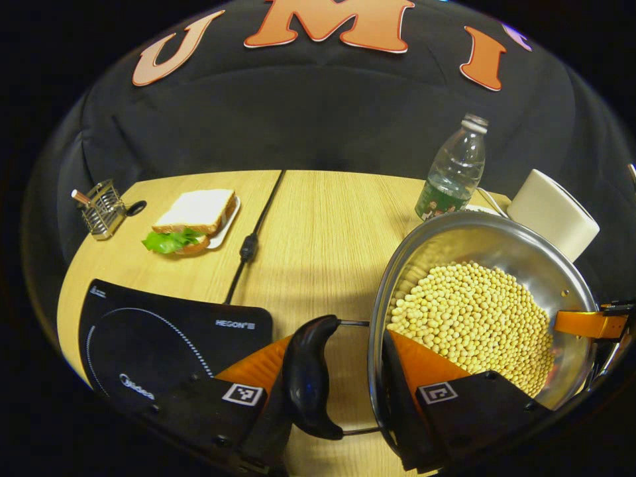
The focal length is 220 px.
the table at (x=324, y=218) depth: 33.3 cm
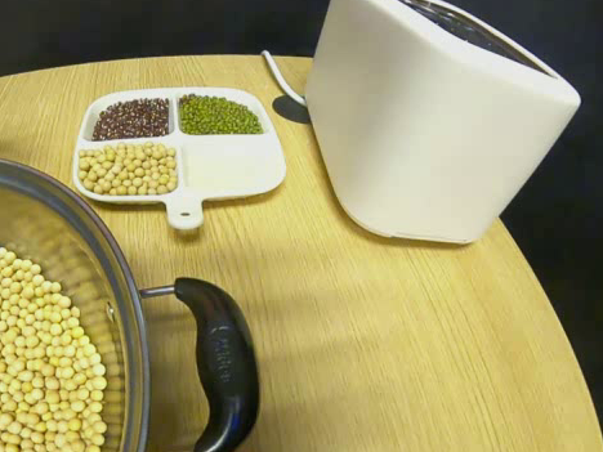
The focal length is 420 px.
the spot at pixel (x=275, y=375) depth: 21.5 cm
